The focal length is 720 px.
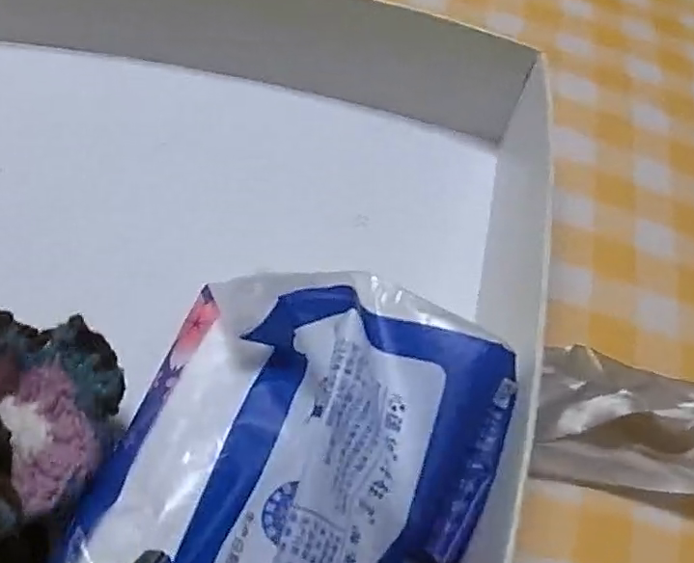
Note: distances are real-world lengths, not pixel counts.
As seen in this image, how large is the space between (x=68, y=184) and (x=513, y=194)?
0.160 metres

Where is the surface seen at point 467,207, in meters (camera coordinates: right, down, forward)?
(0.046, -0.029, 0.269)

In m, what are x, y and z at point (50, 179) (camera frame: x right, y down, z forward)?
(-0.109, -0.041, 0.251)

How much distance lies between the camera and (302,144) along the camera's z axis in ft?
0.909

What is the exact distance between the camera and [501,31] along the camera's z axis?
1.132ft

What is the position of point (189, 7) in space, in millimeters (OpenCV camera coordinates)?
(-63, -116, 280)

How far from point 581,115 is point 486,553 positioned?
23.5cm

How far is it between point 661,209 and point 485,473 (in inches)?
7.49

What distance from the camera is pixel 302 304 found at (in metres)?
0.166

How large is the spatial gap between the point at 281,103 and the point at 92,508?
18.8 cm

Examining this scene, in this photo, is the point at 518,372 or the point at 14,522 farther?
the point at 518,372

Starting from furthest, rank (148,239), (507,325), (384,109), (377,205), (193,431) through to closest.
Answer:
(384,109) > (377,205) > (148,239) > (507,325) > (193,431)

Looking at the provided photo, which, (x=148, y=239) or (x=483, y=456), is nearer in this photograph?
(x=483, y=456)

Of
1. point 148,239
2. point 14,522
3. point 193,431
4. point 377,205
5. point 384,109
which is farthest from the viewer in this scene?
point 384,109

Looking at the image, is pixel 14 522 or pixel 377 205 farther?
pixel 377 205

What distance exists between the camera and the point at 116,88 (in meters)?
0.286

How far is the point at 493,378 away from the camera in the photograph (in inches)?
6.46

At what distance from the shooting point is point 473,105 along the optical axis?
28.5 centimetres

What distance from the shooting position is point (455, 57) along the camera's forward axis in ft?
0.901

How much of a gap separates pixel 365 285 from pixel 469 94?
14.5 cm

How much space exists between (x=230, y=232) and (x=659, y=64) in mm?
261

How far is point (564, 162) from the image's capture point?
0.979 ft

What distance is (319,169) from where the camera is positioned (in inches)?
10.65
